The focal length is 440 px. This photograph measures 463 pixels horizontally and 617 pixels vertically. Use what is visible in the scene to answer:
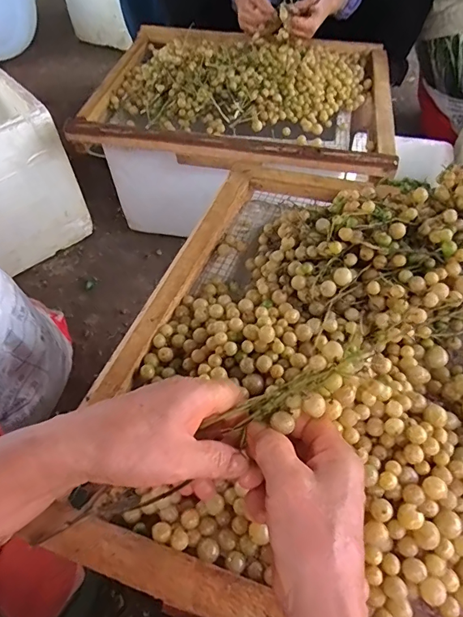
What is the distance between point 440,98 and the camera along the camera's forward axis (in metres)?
1.15

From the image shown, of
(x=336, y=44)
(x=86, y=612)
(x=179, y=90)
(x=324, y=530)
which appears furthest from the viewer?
(x=336, y=44)

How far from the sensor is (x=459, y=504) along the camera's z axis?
322 mm

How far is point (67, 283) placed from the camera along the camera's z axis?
1.00 meters

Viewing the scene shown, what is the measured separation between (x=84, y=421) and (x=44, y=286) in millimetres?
815

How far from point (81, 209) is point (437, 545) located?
0.97 meters

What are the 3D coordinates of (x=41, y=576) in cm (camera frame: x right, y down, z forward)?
(-20.7, 29.1, 47.6)

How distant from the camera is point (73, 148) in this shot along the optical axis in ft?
3.04

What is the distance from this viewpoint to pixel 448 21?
3.286ft

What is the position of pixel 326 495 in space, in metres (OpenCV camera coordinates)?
(0.052, 0.102, 0.239)

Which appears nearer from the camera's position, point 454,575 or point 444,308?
point 454,575

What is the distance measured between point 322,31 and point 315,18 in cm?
28.6

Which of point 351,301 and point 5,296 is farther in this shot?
point 5,296

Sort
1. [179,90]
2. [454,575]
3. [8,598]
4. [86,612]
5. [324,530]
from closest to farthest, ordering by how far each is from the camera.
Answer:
[324,530]
[454,575]
[8,598]
[86,612]
[179,90]

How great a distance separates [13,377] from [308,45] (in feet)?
3.13

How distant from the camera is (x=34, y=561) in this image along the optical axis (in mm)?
456

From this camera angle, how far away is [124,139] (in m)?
0.97

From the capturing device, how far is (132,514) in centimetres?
33.9

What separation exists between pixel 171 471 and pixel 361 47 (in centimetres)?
115.4

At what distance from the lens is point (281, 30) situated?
2.930 ft

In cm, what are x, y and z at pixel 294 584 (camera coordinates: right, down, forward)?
(3.2, 14.1, 22.4)

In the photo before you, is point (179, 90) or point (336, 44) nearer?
point (179, 90)

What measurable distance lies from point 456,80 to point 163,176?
75.4 cm
